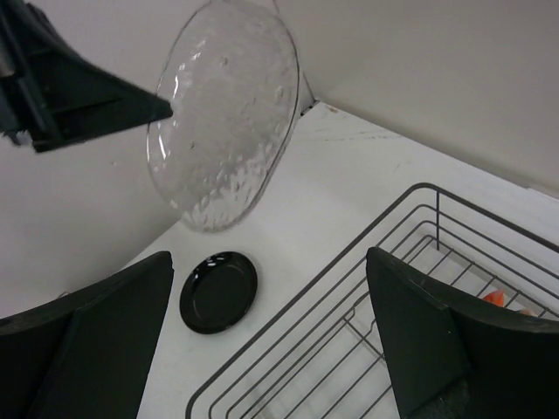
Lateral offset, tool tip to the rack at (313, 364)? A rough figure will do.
5 cm right
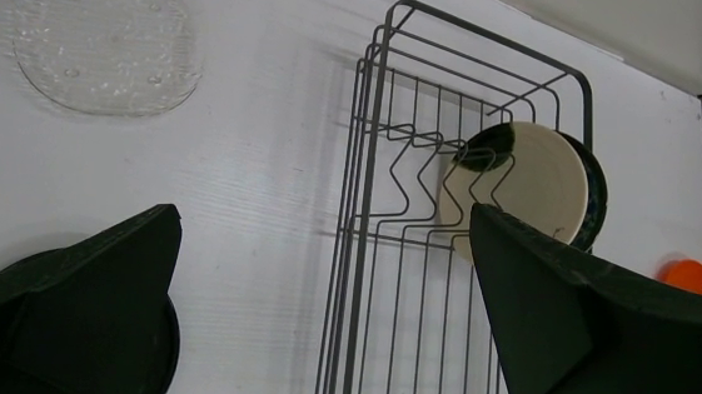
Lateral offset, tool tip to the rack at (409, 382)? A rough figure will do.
7 cm right
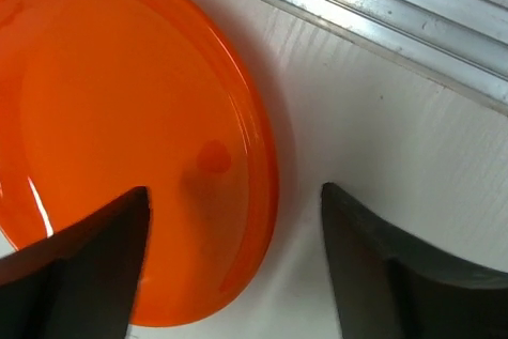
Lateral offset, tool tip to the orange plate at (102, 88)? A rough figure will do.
5 cm left
